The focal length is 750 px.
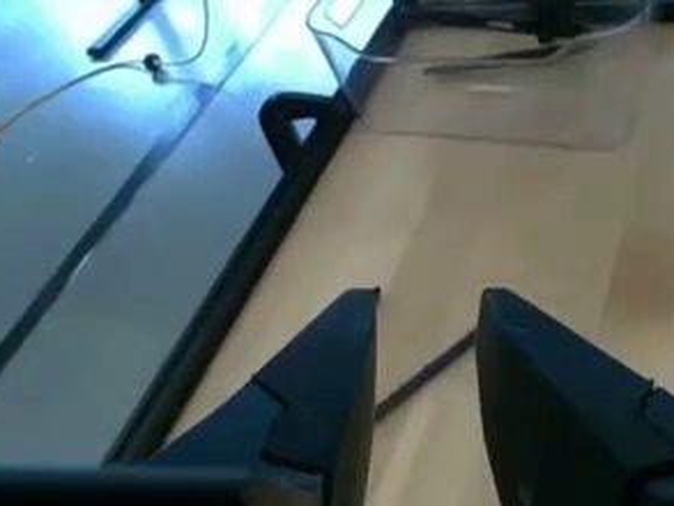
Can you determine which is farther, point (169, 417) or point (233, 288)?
point (233, 288)

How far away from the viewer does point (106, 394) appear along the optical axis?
1762mm

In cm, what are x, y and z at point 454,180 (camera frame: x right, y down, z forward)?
(8.9, -5.5, 56.2)

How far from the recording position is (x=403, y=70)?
2.217ft

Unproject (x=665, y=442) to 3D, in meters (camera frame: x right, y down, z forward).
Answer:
(0.028, 0.016, 0.063)

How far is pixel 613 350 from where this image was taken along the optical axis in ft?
1.40

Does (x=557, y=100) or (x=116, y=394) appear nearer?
(x=557, y=100)

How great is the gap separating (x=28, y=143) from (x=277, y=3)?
1055mm

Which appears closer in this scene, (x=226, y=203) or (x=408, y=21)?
(x=408, y=21)

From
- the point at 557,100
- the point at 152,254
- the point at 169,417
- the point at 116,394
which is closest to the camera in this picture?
the point at 169,417

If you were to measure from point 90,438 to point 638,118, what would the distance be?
1.47 metres

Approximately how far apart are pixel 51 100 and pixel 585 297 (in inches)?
109.47

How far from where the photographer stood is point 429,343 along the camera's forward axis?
472 millimetres

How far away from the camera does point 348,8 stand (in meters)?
0.72

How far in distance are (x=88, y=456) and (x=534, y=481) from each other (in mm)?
1717

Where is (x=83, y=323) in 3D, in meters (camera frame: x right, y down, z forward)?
(-0.648, 0.177, 1.948)

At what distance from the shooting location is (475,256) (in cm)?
50.7

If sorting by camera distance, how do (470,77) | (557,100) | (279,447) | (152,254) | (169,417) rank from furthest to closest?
(152,254) → (470,77) → (557,100) → (169,417) → (279,447)

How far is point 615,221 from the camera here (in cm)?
48.6

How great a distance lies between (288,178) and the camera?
1.990 feet

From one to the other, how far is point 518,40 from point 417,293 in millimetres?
285

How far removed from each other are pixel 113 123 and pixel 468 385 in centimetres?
237.4

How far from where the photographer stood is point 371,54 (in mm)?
679
